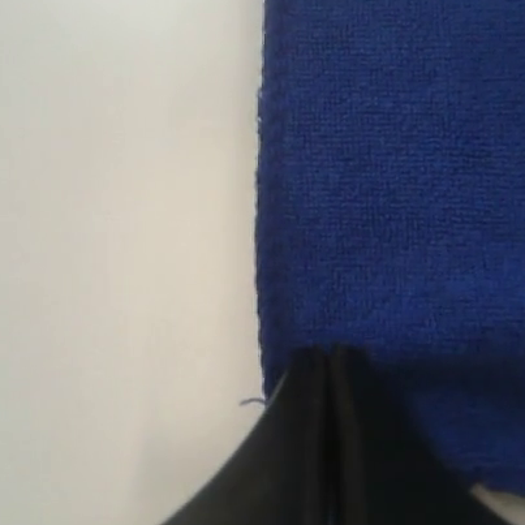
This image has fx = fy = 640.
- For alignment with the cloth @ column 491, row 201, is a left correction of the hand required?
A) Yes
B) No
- B
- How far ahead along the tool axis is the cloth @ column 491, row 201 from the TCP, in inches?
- 0.6 inches.
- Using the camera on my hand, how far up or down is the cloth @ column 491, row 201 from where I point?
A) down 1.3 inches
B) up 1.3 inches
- B
